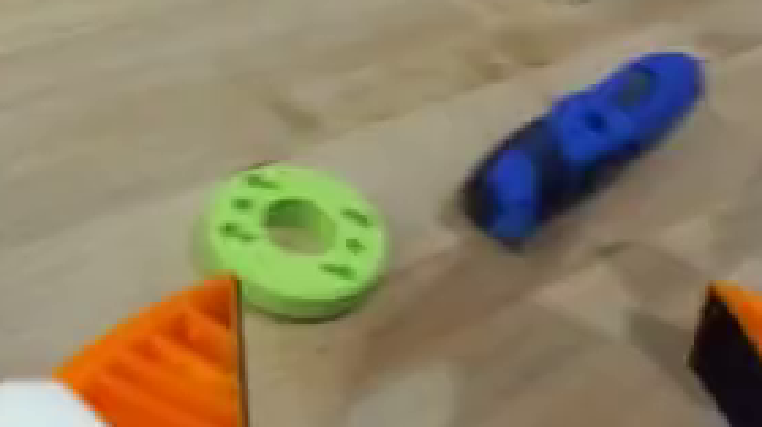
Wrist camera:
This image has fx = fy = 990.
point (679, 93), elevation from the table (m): 0.039
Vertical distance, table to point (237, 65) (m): 0.000
